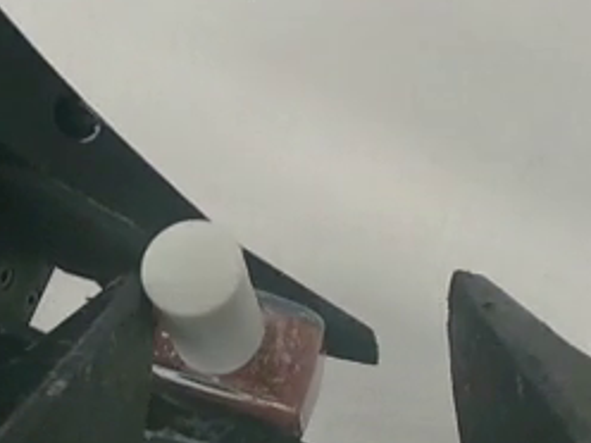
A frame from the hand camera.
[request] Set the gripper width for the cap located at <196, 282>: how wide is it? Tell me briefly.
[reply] Around 1.5 centimetres across.
